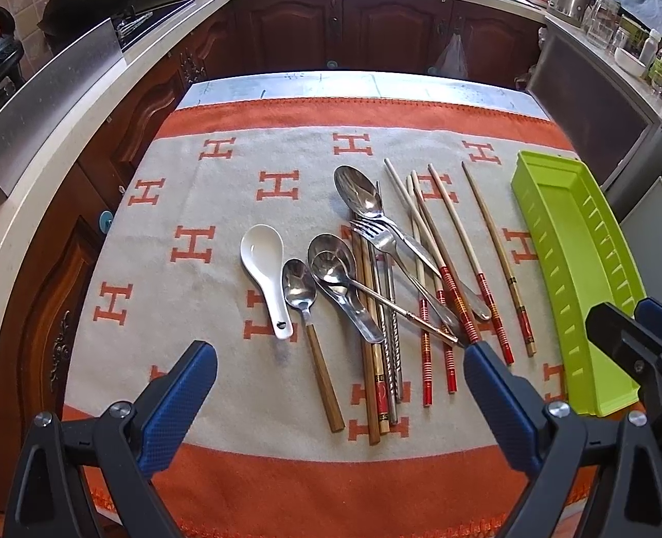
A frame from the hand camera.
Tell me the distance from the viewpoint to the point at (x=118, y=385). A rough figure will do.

0.23 meters.

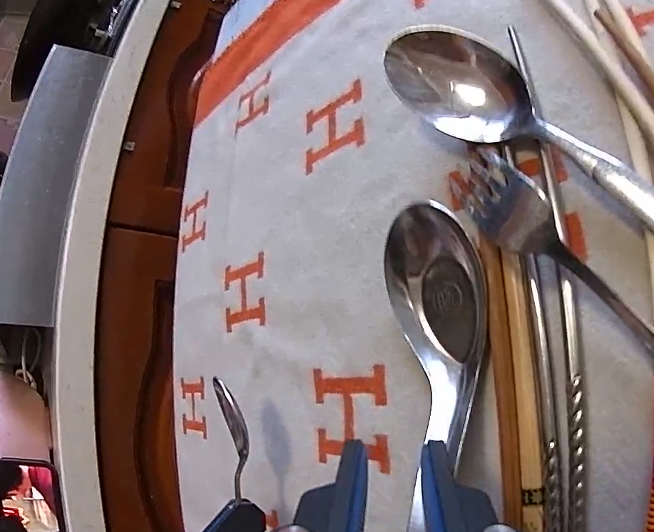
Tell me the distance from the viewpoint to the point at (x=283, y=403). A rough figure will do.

0.22 meters.

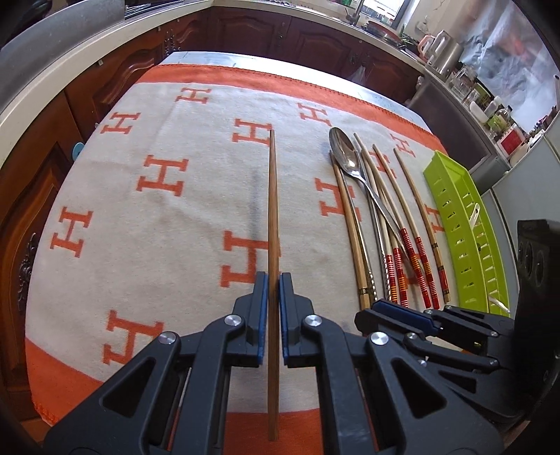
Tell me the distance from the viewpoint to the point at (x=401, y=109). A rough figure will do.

0.43 meters.

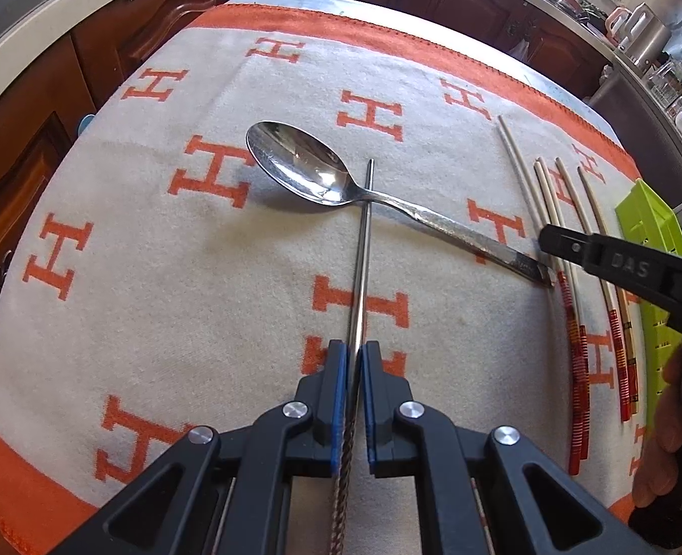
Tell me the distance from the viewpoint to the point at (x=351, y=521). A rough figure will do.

0.10 meters.

